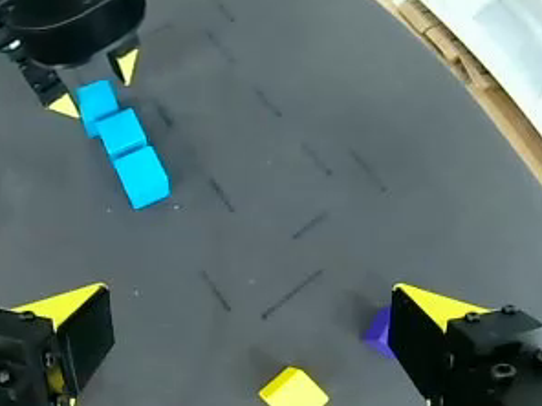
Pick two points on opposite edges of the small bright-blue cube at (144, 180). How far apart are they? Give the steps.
Actual size ~ 3.9 cm
Edges: (132, 152), (154, 202)
Apparent size = sqrt((154 - 132)**2 + (202 - 152)**2) = 55 px
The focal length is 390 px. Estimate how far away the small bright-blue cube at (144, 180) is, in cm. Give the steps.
Distance = focal length * actual size / apparent size = 390 * 3.9 / 55 = 27.7 cm
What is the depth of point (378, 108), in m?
0.354
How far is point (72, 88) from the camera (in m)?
0.313
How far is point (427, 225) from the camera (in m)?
0.308
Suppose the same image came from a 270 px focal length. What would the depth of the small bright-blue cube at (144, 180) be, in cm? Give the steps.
Distance = focal length * actual size / apparent size = 270 * 3.9 / 55 = 19.1 cm
